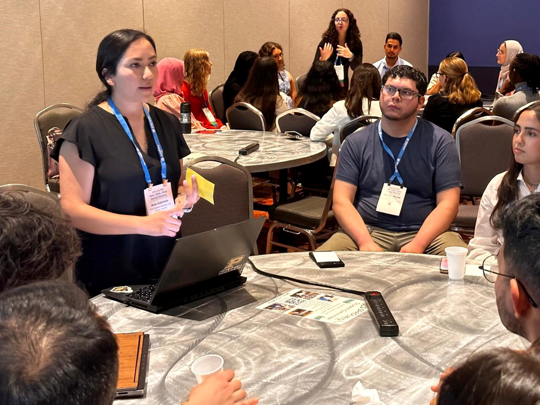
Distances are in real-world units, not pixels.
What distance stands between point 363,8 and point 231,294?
31.7 ft

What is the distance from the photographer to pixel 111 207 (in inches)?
103

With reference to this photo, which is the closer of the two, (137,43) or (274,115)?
(137,43)

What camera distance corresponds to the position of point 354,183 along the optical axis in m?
3.40

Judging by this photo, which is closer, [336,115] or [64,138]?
[64,138]

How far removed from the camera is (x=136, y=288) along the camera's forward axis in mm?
2181

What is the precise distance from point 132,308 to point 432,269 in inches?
41.9

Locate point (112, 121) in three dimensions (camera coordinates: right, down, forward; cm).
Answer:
(-64, -33, 265)

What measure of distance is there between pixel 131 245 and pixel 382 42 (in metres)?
9.65

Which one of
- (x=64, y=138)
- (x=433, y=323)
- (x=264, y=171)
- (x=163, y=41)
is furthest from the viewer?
(x=163, y=41)

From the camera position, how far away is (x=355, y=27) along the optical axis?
27.1 ft

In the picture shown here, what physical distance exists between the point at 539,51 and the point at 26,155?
364 inches

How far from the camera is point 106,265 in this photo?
2.69 meters

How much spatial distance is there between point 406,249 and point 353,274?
884 mm

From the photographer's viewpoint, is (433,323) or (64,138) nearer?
(433,323)

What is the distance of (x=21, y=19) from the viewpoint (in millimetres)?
6062

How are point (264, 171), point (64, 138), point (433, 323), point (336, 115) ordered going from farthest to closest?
point (336, 115) > point (264, 171) > point (64, 138) > point (433, 323)

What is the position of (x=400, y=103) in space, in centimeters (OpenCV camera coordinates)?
(68, -52, 338)

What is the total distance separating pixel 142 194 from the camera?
265 centimetres

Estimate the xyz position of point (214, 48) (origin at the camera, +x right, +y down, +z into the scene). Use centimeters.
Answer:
(-71, -198, 833)

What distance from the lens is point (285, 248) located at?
4.95 m

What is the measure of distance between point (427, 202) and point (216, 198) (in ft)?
3.64

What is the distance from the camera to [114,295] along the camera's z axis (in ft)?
6.90
